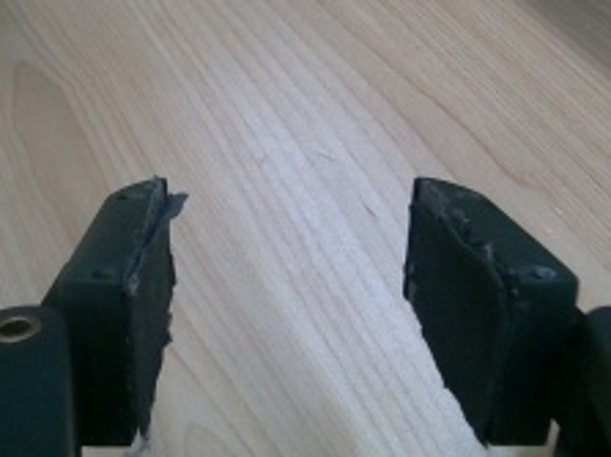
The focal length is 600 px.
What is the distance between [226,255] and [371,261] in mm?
46

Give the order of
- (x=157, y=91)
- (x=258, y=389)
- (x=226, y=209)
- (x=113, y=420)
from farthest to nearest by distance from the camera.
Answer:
1. (x=157, y=91)
2. (x=226, y=209)
3. (x=258, y=389)
4. (x=113, y=420)

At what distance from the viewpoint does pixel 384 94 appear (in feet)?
0.715

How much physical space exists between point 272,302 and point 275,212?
31 millimetres

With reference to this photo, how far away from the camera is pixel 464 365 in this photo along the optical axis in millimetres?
90

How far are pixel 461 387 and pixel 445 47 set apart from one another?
16.7 centimetres

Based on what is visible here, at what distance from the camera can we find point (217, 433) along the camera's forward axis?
169 millimetres

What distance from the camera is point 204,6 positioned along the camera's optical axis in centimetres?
23.8

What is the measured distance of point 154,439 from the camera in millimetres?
169

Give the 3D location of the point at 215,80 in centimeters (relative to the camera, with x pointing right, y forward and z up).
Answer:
(-3.5, 22.2, 5.6)

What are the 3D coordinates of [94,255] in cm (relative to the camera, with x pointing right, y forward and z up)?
(-2.7, 7.3, -0.3)

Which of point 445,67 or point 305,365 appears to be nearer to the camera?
point 305,365

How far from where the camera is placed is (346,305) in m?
0.185

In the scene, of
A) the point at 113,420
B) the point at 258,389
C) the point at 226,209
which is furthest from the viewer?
the point at 226,209

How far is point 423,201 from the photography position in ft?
0.344

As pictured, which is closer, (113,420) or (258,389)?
(113,420)

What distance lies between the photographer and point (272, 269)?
0.190m

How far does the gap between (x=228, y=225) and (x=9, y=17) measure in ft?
0.464

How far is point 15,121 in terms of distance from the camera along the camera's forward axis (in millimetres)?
215

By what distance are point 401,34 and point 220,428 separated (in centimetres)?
15.7

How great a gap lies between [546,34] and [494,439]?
18.8 cm

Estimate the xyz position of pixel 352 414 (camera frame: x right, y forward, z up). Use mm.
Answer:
(12, 172, -52)

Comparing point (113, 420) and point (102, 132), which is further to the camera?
point (102, 132)
